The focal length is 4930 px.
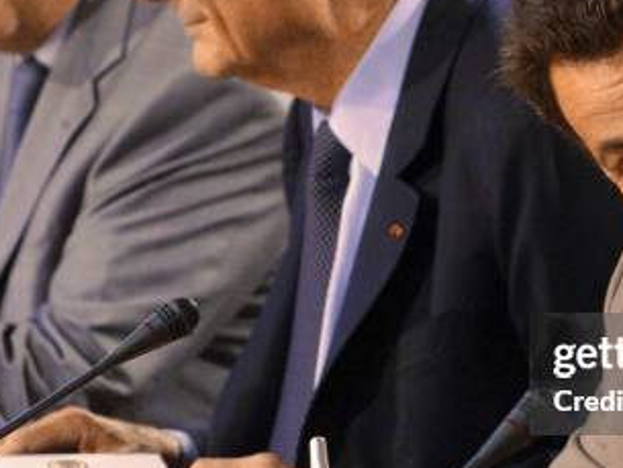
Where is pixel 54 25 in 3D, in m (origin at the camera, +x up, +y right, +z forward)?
(0.41, -0.51, 9.74)

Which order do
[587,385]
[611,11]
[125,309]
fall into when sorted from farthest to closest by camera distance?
[125,309] > [587,385] > [611,11]

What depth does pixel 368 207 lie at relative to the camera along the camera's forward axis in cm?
743

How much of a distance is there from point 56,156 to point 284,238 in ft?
1.88

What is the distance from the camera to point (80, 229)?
905 cm

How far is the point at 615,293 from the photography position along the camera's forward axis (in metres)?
6.00

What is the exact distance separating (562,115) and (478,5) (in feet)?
6.85

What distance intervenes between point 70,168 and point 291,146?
38.2 inches

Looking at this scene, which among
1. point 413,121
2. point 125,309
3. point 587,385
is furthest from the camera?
point 125,309

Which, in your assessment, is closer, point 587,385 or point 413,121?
point 587,385

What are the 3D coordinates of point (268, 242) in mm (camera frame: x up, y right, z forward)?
(-15, -77, 8894)

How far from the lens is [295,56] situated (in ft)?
25.2

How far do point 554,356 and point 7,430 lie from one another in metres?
1.33

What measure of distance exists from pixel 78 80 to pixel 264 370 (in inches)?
71.4

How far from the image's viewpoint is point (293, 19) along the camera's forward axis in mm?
7635

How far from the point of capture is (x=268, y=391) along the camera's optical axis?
775 centimetres

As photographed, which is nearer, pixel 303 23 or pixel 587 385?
pixel 587 385

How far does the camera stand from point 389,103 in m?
7.50

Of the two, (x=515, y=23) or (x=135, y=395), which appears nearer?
(x=515, y=23)

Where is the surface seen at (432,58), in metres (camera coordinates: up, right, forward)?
(0.27, 0.18, 7.46)

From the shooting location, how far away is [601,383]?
6115mm

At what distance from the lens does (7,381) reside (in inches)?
345

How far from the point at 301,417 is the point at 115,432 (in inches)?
11.5
